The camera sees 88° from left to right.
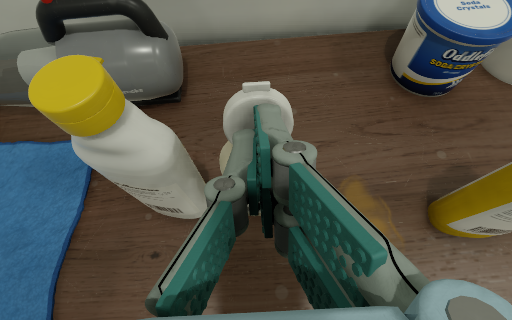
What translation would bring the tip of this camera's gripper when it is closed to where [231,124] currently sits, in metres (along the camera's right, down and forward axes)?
(-0.014, -0.018, 0.010)

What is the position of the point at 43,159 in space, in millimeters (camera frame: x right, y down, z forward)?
(-290, -1, 362)

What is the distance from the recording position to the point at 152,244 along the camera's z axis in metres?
0.311

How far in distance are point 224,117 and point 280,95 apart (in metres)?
0.031

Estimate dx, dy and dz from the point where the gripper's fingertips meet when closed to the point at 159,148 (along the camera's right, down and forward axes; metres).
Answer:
(-0.068, -0.007, 0.053)

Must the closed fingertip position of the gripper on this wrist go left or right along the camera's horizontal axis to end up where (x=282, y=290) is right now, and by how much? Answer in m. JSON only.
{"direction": "right", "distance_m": 0.028}

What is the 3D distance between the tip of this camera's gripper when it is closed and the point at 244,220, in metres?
0.041

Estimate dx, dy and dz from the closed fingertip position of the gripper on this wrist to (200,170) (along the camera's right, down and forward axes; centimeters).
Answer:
(-7.4, 1.5, 22.0)

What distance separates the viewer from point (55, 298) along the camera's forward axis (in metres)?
0.290

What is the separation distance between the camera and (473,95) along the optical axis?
38.8 cm

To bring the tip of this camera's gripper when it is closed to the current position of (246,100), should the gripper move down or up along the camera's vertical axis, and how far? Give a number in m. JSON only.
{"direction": "up", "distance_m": 0.029}

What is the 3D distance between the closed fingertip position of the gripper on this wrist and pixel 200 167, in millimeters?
234

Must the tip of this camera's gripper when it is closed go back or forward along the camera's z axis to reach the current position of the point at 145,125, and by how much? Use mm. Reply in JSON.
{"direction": "forward", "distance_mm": 47}

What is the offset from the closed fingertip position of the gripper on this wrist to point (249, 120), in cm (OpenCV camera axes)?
(-0.4, -2.0, 0.9)

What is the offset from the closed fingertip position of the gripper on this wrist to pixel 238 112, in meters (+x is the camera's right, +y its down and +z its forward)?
(-0.010, -0.023, 0.006)

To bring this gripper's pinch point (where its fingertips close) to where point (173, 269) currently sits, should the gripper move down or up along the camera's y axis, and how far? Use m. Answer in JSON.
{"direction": "down", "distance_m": 0.028}

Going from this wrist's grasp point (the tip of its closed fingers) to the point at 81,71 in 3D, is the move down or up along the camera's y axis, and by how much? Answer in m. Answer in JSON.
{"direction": "up", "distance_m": 0.046}

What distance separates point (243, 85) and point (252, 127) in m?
0.023

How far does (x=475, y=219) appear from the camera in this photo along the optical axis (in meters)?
0.251
